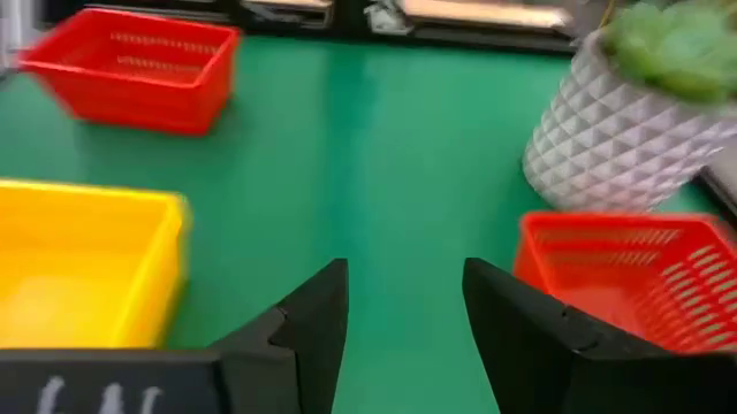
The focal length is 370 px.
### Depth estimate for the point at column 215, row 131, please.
Estimated at 362 mm.

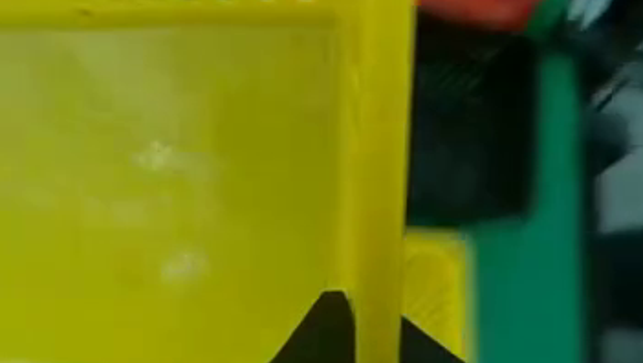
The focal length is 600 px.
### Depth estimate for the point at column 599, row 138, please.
Estimated at 378 mm.

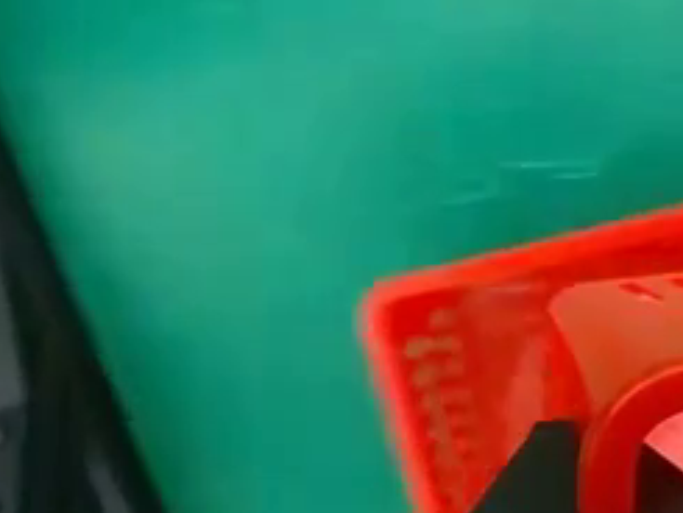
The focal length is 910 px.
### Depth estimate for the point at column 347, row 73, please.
Estimated at 246 mm.

